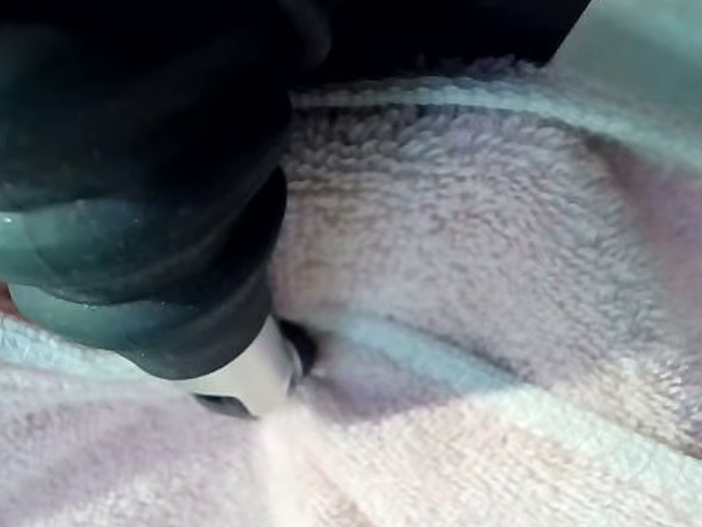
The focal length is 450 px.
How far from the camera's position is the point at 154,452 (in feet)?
0.338

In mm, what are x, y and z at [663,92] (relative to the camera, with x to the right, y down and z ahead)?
(88, -48, 133)

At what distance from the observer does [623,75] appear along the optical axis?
123mm

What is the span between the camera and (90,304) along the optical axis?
0.058 meters

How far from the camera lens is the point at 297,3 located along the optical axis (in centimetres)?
5.3

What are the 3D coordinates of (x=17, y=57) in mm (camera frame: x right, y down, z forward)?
(-28, -17, 38)

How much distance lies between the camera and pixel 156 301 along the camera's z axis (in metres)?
0.060

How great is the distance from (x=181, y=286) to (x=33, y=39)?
0.032 m

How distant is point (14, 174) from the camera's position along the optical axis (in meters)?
0.043

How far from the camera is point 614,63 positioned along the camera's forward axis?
0.120 meters

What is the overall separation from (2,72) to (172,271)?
0.027 m

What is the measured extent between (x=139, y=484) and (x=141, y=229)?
0.079 metres

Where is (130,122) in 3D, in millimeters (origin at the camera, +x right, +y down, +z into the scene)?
(-22, -14, 45)

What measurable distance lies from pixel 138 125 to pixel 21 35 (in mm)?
12

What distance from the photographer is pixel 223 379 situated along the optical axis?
7.3 centimetres

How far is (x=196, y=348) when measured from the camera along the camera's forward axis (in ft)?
0.227
